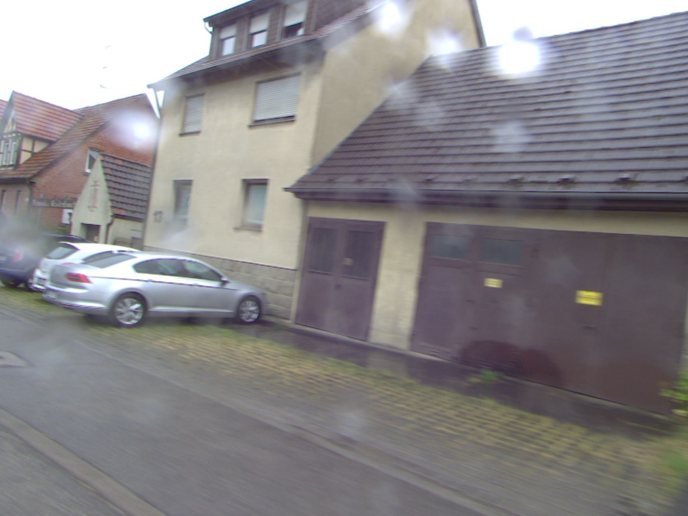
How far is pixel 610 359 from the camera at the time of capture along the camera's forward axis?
305 inches

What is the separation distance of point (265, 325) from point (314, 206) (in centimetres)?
306

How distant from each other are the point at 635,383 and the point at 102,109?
109ft

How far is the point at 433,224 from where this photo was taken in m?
10.2

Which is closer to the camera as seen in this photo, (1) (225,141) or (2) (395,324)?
(2) (395,324)

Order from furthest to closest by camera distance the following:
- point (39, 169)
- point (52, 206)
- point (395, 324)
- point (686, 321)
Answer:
point (39, 169)
point (52, 206)
point (395, 324)
point (686, 321)

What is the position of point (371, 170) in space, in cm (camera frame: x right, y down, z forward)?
(63, -192, 1152)

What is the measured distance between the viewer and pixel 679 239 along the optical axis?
7.34 meters

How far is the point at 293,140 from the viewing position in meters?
13.2

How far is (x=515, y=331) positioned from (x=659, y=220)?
2.83 m

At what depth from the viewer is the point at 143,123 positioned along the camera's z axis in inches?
1181

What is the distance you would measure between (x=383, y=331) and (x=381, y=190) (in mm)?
2876

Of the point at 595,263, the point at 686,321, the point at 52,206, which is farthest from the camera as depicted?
the point at 52,206

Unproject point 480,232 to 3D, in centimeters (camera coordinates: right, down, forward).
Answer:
(259, -46, 942)

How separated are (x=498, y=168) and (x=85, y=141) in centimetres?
2534

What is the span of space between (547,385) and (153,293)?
7.49 metres

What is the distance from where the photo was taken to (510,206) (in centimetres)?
899

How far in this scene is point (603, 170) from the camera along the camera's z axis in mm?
8125

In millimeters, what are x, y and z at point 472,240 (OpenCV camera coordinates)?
(2466, -330, 9523)

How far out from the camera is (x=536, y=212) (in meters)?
8.80

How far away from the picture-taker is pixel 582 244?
8220 millimetres

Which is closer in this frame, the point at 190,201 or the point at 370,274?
the point at 370,274

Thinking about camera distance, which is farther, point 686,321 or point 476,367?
point 476,367
